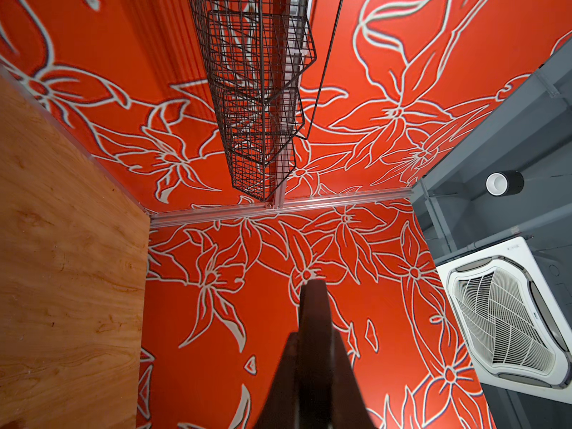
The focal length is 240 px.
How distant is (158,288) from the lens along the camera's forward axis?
754mm

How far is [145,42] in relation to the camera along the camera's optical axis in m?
0.357

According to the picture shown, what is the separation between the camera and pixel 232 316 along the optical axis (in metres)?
0.739

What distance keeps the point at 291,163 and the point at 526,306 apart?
6.467 feet

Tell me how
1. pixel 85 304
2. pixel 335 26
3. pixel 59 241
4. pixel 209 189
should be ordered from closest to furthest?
pixel 335 26 < pixel 59 241 < pixel 85 304 < pixel 209 189

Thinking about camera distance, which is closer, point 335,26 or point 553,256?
point 335,26

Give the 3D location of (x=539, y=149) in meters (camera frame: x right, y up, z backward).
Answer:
(2.342, 0.561, -1.997)

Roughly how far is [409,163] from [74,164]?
83.3 cm

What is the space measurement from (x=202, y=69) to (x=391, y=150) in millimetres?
521

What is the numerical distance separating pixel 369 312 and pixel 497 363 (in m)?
1.854

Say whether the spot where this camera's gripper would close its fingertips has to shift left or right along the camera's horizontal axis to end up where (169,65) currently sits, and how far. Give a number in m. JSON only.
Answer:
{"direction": "left", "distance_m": 0.189}

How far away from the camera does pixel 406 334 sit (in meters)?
0.741

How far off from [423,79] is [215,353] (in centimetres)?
81.9

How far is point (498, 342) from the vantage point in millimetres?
1718

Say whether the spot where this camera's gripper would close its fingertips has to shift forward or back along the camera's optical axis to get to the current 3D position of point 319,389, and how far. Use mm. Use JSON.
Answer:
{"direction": "back", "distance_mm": 33}

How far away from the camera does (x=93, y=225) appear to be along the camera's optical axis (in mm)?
491

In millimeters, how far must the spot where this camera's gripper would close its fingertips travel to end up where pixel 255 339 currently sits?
695

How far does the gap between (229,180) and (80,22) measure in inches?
16.43

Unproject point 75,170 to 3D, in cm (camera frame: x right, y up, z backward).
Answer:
(-36.7, 7.4, -45.7)

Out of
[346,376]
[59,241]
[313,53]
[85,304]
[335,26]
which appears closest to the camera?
[346,376]

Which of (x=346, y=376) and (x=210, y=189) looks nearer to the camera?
(x=346, y=376)

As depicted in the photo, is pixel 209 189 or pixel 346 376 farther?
pixel 209 189

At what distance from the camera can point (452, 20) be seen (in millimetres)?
365

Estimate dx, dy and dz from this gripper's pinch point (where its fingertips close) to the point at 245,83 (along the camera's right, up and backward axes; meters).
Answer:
(-0.073, 0.245, -0.292)

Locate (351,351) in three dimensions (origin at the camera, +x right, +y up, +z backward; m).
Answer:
(0.201, -0.384, -0.716)

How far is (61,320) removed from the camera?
0.399m

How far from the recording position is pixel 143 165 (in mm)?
592
